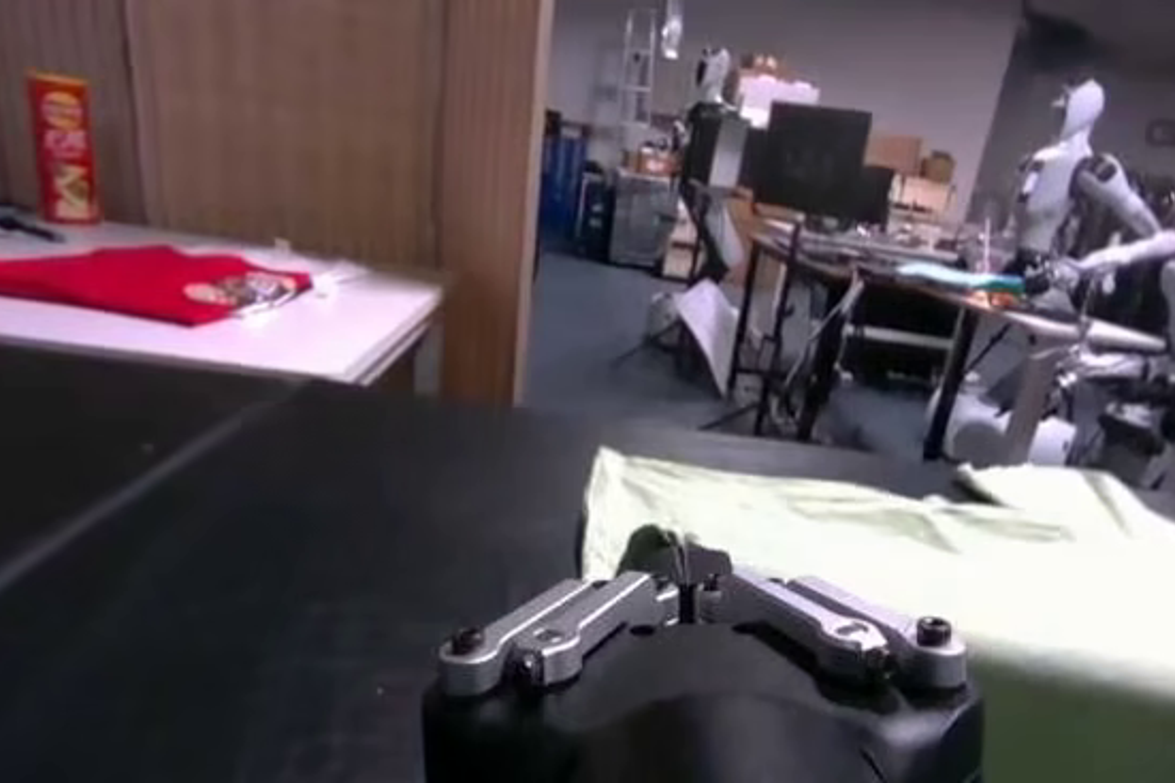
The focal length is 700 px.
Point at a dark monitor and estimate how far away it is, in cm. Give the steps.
Pixel: (817, 135)
Opposite edges: (799, 210), (821, 108)
Apparent span = √((821 - 799)² + (210 - 108)²) = 104 px
Real span ≈ 30.8 cm
Distance from the camera = focal length × real span / apparent span = 700 × 30.8 / 104 = 207.3 cm
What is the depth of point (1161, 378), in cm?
153.4
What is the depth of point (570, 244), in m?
7.177
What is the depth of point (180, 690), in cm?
27.6
